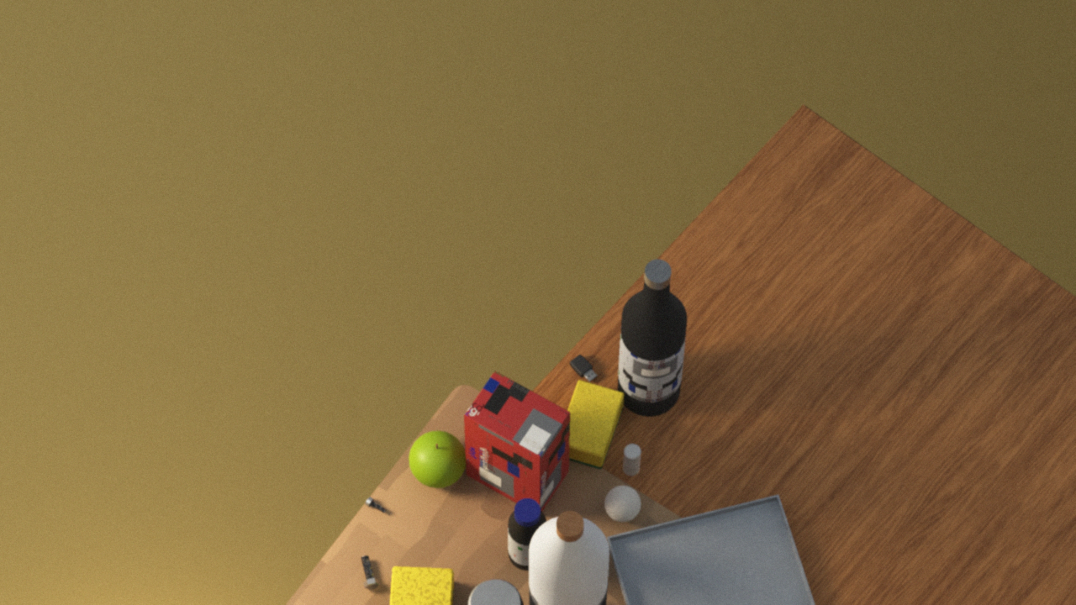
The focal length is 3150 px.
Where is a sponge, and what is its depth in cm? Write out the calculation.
Position in the image: (593, 423)
Endpoints: (579, 462), (602, 386)
Size in the image = √((602 − 579)² + (462 − 386)²) = 79 px
True size ≈ 9.6 cm
Depth = focal length × true size ÷ size in the image = 3150 × 9.6 ÷ 79 = 382.8 cm
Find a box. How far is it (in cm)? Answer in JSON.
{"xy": [516, 441], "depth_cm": 359.4}
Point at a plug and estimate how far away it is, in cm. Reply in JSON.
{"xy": [582, 368], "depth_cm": 381.1}
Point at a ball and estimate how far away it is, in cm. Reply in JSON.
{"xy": [622, 503], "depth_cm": 369.5}
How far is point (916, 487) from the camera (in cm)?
375.1
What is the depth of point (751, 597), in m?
3.68
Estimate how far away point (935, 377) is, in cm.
381.8
